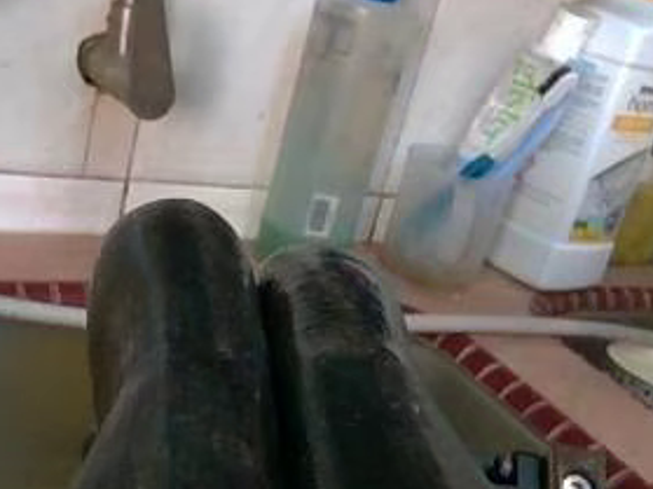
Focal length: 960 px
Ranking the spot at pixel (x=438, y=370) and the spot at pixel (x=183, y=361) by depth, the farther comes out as the spot at pixel (x=438, y=370).
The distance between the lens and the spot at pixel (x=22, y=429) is 48.9 cm.
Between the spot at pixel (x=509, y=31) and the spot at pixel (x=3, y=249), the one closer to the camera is the spot at pixel (x=3, y=249).
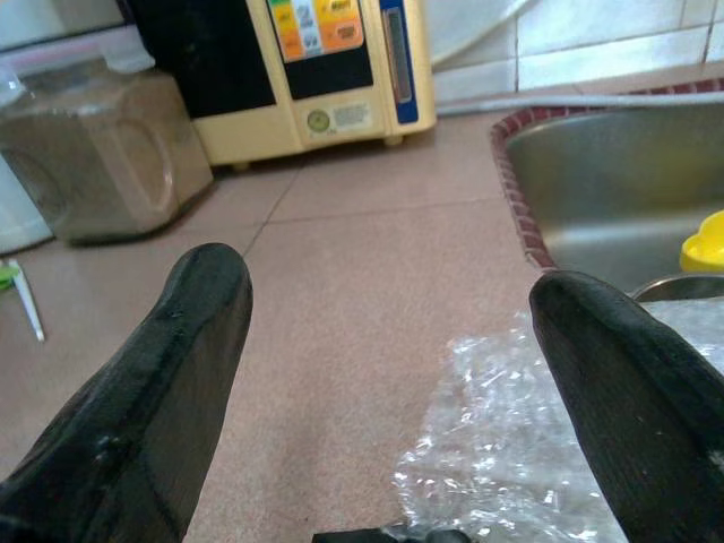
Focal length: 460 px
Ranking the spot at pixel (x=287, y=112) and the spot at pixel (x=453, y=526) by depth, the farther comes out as the spot at pixel (x=287, y=112).
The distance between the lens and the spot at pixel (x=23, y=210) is 36.9 cm.
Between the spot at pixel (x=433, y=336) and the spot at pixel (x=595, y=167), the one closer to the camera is the spot at pixel (x=433, y=336).
